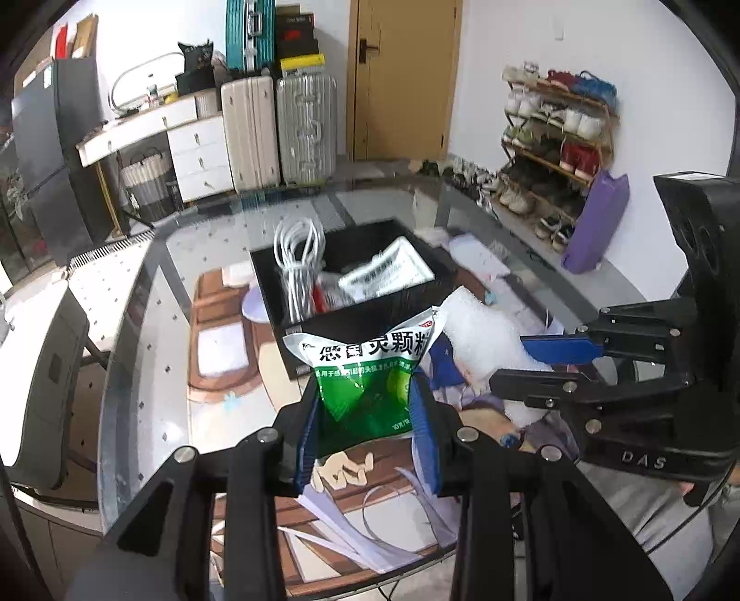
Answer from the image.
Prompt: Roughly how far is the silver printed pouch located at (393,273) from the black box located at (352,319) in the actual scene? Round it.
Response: ~8 centimetres

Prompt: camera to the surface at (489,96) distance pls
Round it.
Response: 154 centimetres, roughly.

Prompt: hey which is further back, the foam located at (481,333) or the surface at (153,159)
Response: That's the surface at (153,159).

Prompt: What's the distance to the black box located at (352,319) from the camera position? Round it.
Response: Its depth is about 23 centimetres.

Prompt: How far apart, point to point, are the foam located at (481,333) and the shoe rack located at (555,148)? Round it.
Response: Approximately 162 centimetres.

